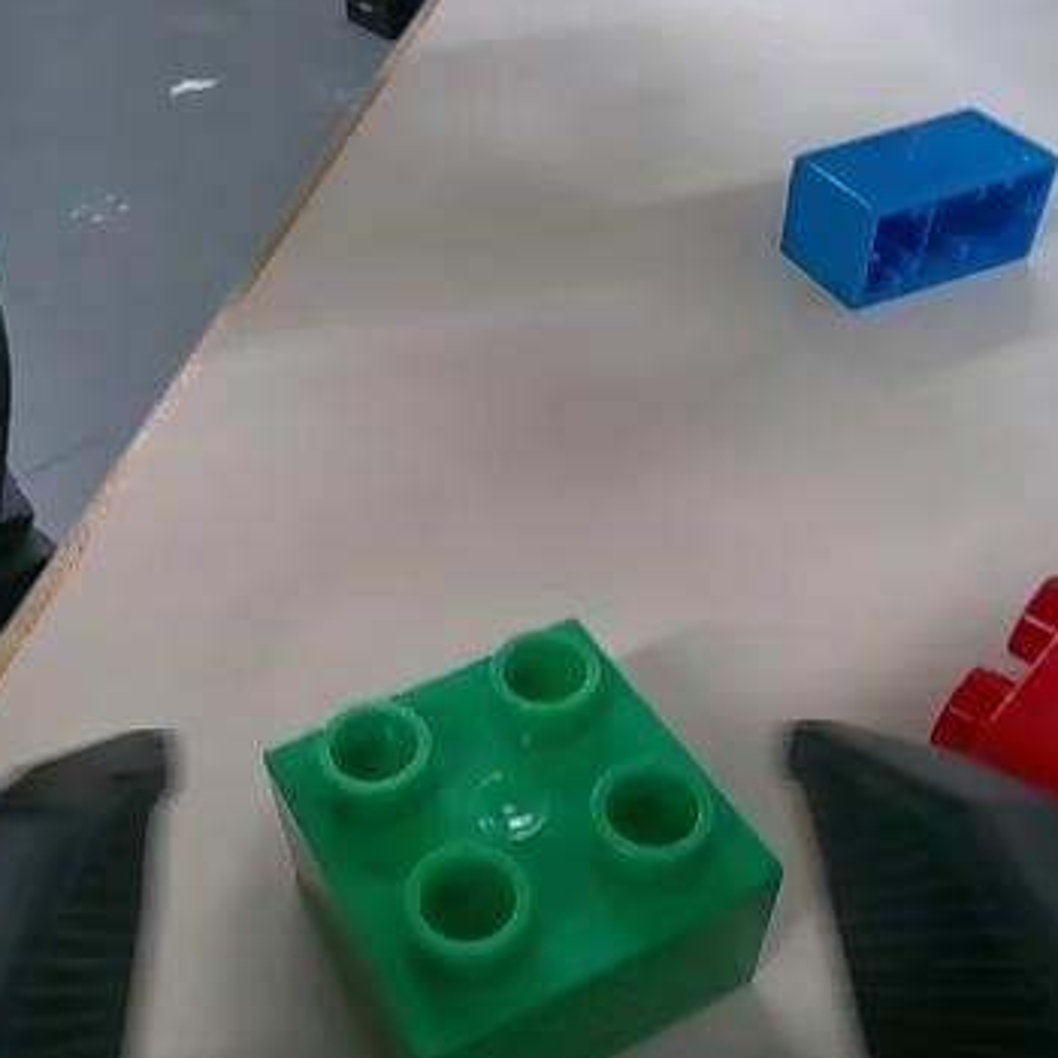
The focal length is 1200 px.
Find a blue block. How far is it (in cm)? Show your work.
Position in the image: (899, 213)
Endpoints: (898, 127), (940, 282)
Apparent span = √((940 - 898)² + (282 - 127)²) = 161 px
Real span ≈ 2.4 cm
Depth = focal length × real span / apparent span = 1200 × 2.4 / 161 = 17.9 cm
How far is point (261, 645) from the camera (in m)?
0.14
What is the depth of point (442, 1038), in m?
0.09
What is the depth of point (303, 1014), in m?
0.11
